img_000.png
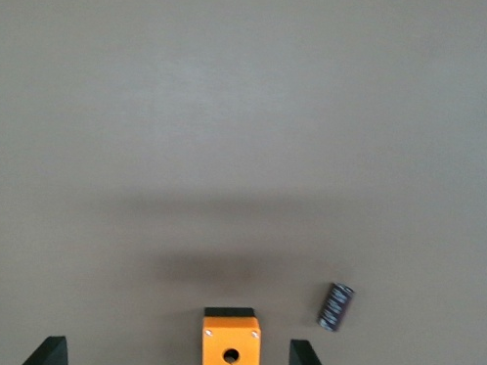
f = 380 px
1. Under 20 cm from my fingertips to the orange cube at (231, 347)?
No.
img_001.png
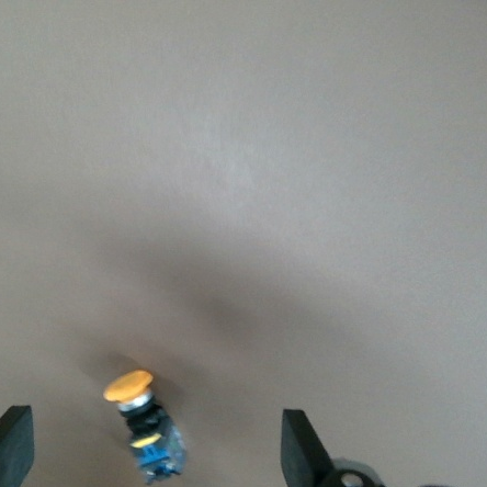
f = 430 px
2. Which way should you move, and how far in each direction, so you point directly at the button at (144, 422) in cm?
2.2 left; 7.6 down
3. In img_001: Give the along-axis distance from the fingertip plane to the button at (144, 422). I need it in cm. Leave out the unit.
14.7
